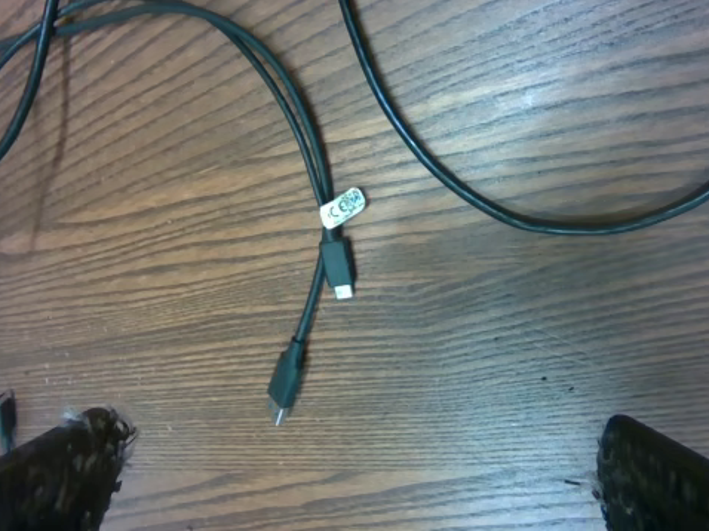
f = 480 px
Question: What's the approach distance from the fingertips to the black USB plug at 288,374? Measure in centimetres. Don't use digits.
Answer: twelve centimetres

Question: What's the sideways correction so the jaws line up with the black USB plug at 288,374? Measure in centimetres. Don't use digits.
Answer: four centimetres to the left

